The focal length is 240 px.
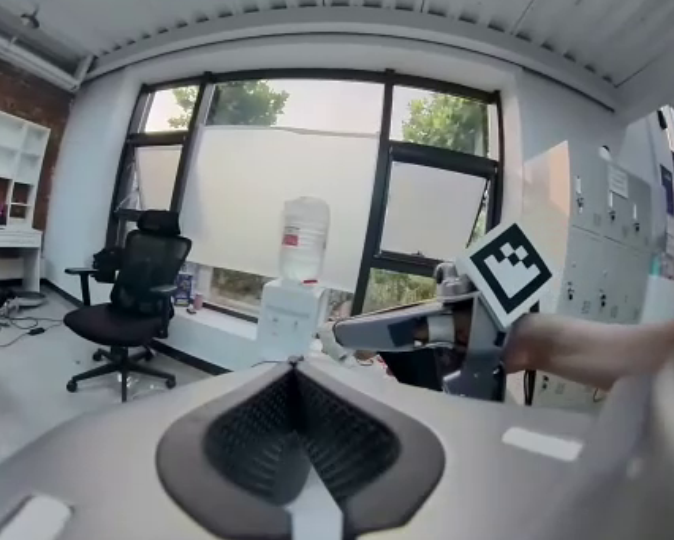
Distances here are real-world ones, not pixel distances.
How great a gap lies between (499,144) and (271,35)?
1.920 meters

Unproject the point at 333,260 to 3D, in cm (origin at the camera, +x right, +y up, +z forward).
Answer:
(-2.7, 6.8, 173.1)

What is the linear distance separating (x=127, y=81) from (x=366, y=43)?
2307 millimetres

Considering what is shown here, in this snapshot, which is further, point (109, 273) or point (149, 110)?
point (149, 110)

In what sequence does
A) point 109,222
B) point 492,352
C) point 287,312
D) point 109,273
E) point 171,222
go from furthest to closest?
point 109,222
point 109,273
point 171,222
point 287,312
point 492,352

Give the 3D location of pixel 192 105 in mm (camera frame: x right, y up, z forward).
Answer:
(-1340, 1600, 1711)

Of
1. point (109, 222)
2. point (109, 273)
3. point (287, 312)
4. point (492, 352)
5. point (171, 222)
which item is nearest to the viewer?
point (492, 352)

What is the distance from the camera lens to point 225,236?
1771mm

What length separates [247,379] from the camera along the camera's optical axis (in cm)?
8.7

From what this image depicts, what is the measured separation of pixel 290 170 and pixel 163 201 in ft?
4.197

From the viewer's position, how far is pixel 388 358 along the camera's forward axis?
244 mm

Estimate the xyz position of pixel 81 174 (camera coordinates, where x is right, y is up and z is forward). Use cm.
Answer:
(-248.9, 92.0, 142.0)

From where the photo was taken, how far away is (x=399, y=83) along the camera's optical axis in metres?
1.586

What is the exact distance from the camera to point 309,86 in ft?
5.371

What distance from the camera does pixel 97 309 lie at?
0.967 m

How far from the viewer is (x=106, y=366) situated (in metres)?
0.960

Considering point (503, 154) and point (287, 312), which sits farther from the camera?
point (503, 154)

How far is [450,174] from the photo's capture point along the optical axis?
5.484 ft

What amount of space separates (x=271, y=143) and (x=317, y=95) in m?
0.549

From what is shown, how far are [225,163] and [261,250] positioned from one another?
2.660 ft

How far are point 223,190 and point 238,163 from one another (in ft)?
0.832

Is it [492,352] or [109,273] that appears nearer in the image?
[492,352]

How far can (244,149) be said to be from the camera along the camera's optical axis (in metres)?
1.697
